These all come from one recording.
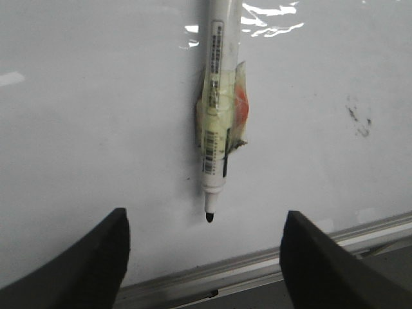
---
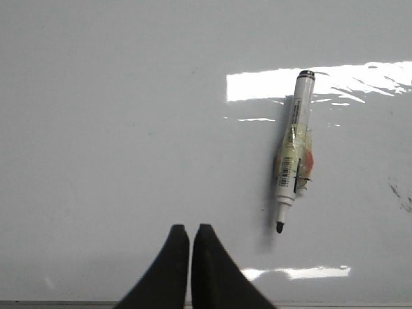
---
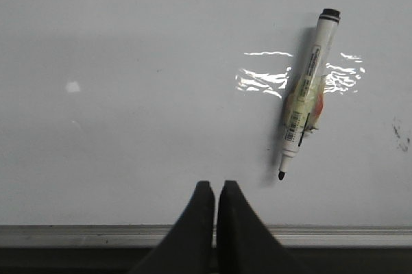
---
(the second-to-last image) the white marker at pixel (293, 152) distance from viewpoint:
26 cm
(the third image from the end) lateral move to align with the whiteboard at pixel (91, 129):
6 cm to the left
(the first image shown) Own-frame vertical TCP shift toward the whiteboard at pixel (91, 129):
Up
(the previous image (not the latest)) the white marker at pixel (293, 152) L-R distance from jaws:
8 cm to the right
